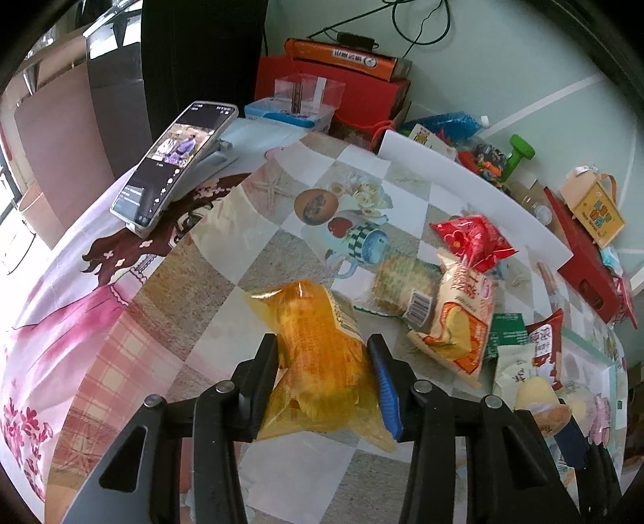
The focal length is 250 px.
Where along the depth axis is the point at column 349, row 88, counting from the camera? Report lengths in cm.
37.0cm from the camera.

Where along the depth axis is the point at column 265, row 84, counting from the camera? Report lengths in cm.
41.3cm from the camera.

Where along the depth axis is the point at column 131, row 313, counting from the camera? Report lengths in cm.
11.1cm from the camera.

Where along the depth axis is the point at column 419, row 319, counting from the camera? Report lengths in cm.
16.8cm from the camera.

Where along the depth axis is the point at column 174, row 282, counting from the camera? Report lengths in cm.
14.0cm from the camera.

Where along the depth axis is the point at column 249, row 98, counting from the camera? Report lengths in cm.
43.7cm from the camera.

